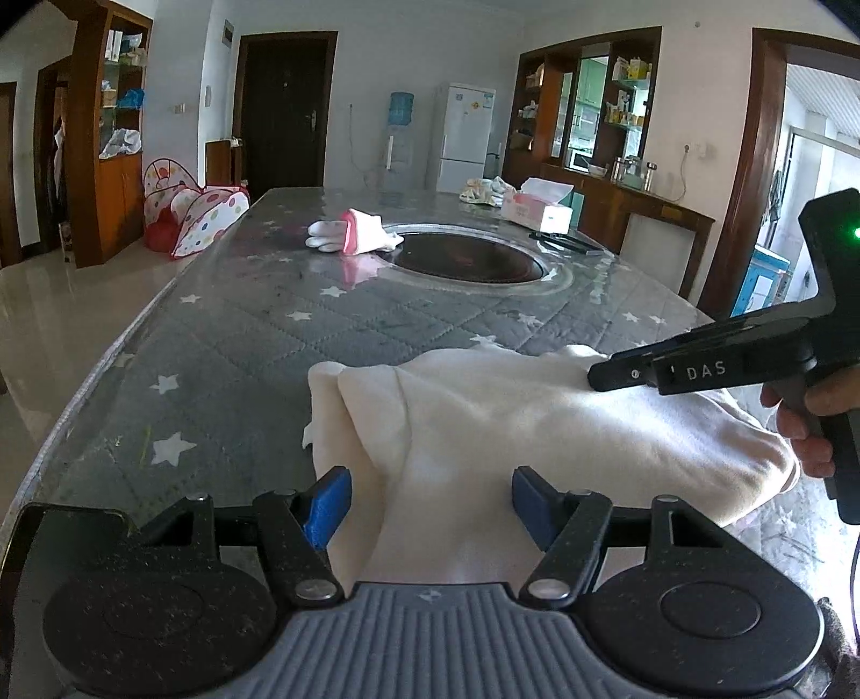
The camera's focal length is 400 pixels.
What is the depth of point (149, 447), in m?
0.17
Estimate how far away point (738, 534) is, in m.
0.17
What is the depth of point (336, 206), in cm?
71.9
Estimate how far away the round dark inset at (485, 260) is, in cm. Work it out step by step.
Actual span ~ 19.9 cm
Opposite edges: (397, 248), (542, 269)
Span in the image = sqrt((542 - 397)**2 + (269 - 248)**2) = 147 px
Distance = focal length * actual span / span in the image = 400 * 19.9 / 147 = 54.1 cm
